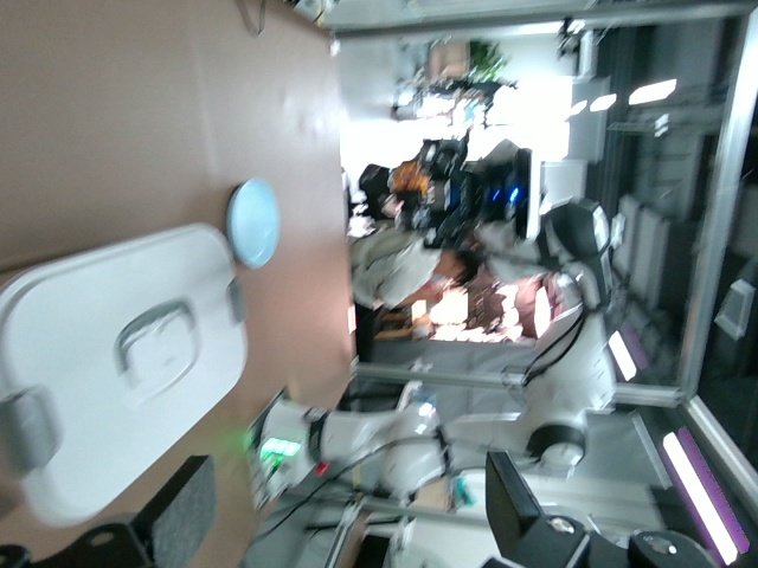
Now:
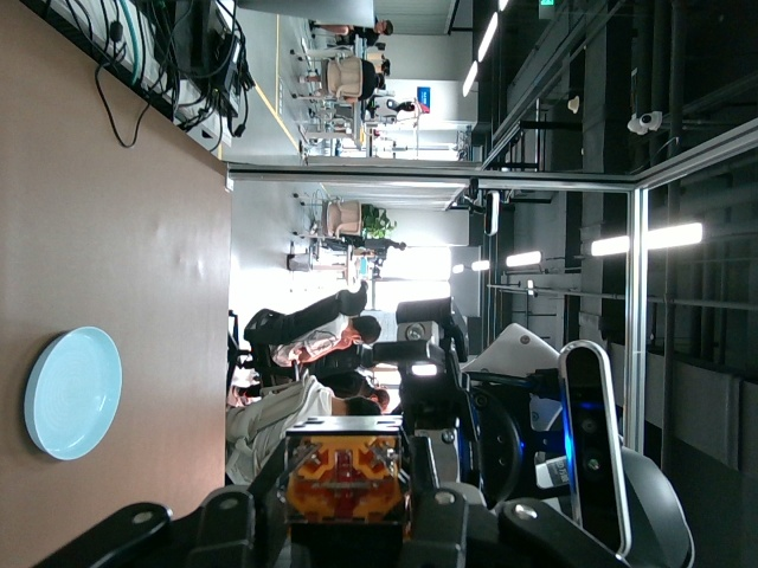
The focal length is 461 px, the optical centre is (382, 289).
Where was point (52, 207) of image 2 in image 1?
[222, 94]
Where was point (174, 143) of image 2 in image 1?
[288, 22]
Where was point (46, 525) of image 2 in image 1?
[250, 304]
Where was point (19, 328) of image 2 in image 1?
[218, 181]
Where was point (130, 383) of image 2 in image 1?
[282, 220]
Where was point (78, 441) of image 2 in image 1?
[258, 257]
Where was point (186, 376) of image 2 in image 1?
[317, 217]
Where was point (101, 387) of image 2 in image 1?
[266, 221]
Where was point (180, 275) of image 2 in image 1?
[305, 136]
